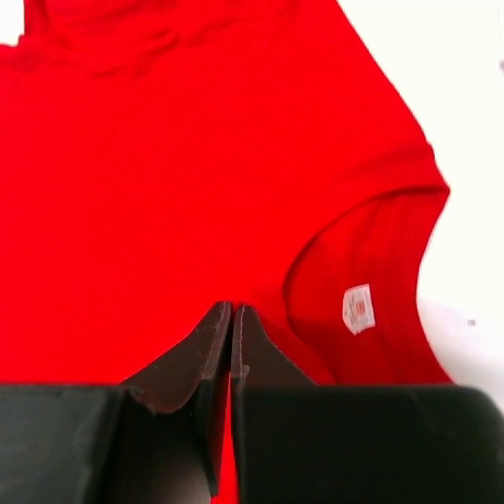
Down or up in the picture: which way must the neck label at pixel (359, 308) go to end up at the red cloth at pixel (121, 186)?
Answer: up
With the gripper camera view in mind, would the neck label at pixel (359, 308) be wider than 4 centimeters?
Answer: No
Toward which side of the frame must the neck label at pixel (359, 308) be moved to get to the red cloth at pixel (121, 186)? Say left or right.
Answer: left
